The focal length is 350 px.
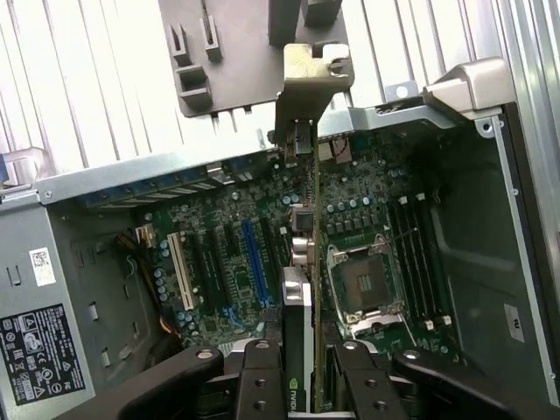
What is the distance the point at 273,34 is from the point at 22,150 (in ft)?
0.881

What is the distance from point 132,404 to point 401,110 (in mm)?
250

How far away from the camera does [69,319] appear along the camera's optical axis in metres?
0.241

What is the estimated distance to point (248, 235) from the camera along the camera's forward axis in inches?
14.95

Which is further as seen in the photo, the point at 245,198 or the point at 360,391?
the point at 245,198

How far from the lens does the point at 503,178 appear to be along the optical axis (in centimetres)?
24.7

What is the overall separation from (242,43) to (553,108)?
38.5 cm

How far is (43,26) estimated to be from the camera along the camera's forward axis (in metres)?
0.398

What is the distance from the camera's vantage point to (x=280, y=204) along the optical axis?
388 millimetres

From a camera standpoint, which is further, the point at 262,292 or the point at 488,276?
the point at 262,292

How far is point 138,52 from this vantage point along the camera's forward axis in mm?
401

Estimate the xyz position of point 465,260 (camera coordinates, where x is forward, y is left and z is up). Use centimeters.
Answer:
(34.5, -18.9, -4.6)

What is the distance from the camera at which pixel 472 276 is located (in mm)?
338

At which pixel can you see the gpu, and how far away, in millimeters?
[297, 315], 130 millimeters

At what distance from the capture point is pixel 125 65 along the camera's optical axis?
15.78 inches

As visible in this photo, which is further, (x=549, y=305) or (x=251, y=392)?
(x=549, y=305)

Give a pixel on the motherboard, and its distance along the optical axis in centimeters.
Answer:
[227,254], 38.7 centimeters

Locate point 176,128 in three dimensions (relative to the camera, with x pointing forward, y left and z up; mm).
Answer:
(403, 121, 101)

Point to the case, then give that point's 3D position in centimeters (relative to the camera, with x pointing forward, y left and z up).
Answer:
(472,220), at (31.6, -17.9, -0.5)

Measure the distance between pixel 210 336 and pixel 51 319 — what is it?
181mm
